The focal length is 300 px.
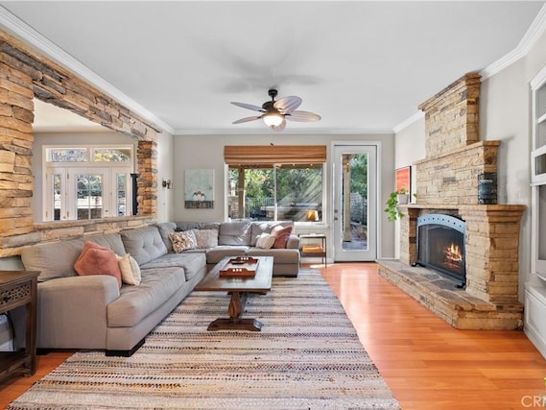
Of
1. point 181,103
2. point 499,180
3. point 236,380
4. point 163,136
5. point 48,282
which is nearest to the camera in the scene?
point 236,380

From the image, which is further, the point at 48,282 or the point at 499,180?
the point at 499,180

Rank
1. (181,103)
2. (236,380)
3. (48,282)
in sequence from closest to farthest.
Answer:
1. (236,380)
2. (48,282)
3. (181,103)

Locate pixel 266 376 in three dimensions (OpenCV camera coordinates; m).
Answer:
(-0.05, 1.21, 2.08)

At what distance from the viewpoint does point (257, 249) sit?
16.4 ft

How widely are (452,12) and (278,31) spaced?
1313 millimetres

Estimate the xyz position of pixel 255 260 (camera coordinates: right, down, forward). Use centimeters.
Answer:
(-21, 70, 372)

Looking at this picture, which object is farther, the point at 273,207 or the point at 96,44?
the point at 273,207

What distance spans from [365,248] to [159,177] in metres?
4.16

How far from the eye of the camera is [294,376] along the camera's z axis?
6.81ft

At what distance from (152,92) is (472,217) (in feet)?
13.3

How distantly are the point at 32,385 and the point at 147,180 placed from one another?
3405 millimetres

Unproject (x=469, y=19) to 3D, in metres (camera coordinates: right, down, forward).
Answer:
(1.53, -1.44, 2.28)

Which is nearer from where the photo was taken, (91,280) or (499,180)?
(91,280)

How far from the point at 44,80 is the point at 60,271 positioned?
5.71ft

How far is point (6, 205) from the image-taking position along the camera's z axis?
2.32 metres

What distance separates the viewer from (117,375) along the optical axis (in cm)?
211

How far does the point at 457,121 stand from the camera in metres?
3.48

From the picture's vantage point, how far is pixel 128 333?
2358 mm

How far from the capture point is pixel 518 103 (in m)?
2.75

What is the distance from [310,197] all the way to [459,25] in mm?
3998

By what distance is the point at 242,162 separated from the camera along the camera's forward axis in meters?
5.96

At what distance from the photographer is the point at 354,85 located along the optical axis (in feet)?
11.8
